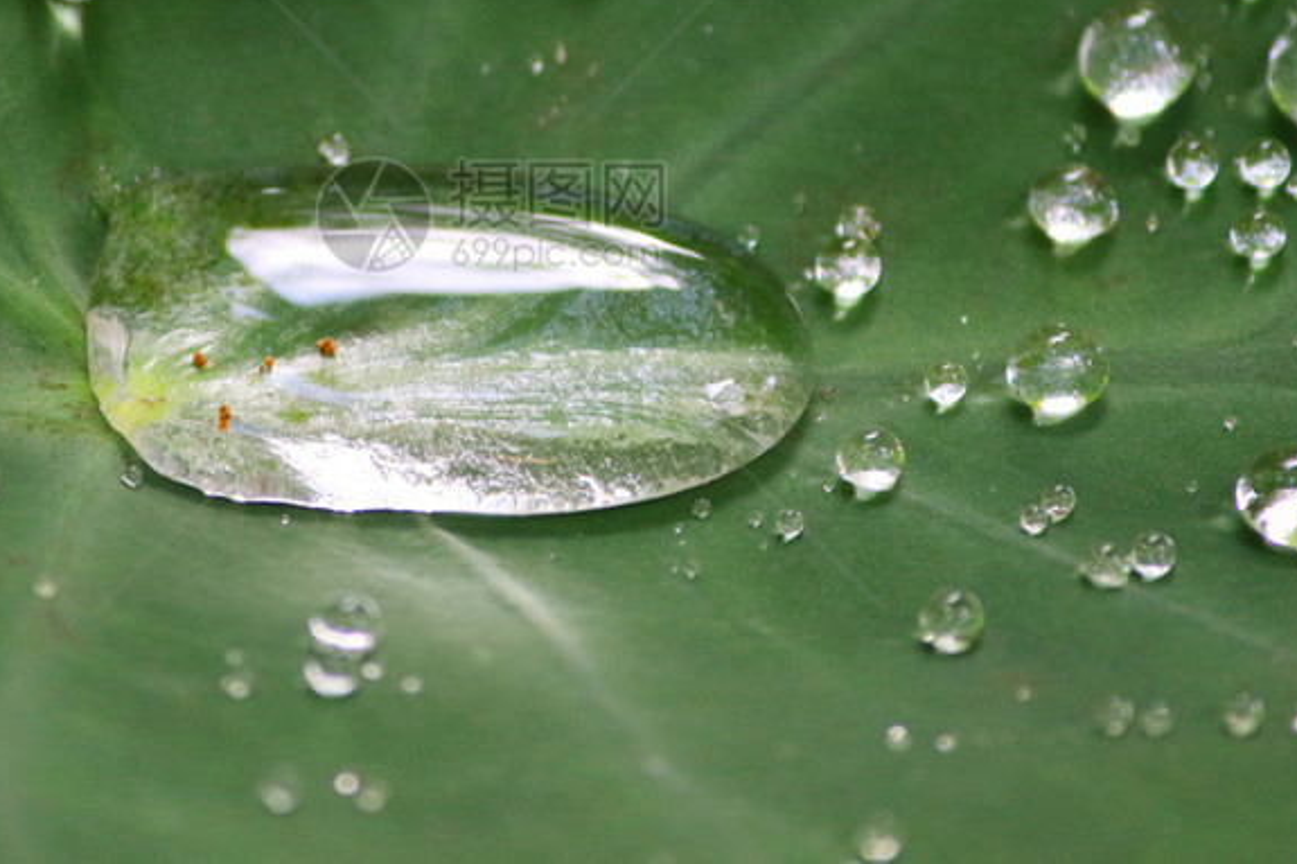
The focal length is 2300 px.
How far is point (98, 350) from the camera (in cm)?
7.7
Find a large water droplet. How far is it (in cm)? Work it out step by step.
Position in the image: (434, 344)
Edge pixels: (89, 316), (806, 384)
Span in pixels = √((806 − 89)² + (384 − 316)²) = 720 px
Physical span ≈ 2.4 cm
Depth = focal length × physical span ÷ span in pixels = 2300 × 2.4 ÷ 720 = 7.7 cm
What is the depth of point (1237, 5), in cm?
8.3
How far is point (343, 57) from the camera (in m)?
0.084
